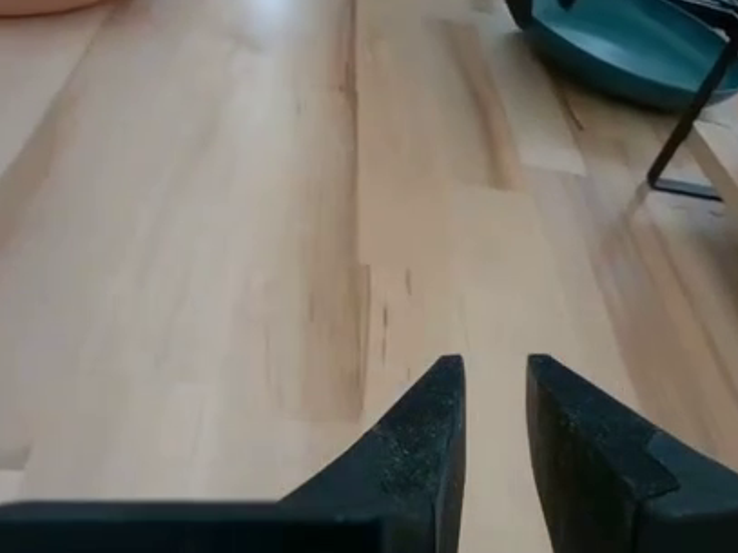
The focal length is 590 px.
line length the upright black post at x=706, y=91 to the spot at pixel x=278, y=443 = 277 millimeters
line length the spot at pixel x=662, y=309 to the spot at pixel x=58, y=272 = 251 millimeters
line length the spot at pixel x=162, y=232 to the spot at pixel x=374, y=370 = 101 millimeters
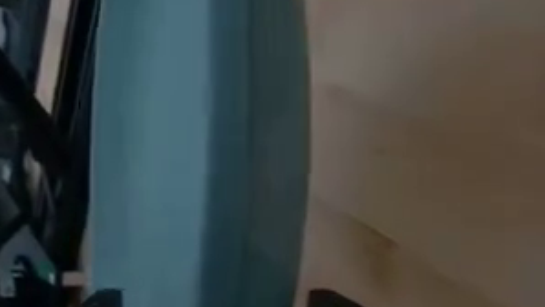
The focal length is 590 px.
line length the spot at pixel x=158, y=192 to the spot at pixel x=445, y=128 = 99 millimeters
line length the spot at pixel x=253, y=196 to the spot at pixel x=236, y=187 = 3 millimeters
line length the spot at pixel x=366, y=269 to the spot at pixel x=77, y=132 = 275 millimeters
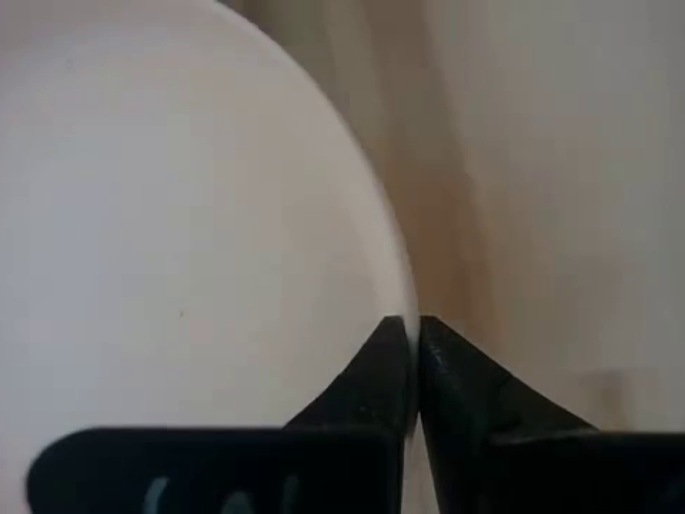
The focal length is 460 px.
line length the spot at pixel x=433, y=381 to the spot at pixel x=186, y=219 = 93 millimeters
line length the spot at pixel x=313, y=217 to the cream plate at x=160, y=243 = 52 millimeters
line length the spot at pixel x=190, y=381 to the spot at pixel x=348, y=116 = 124 millimeters
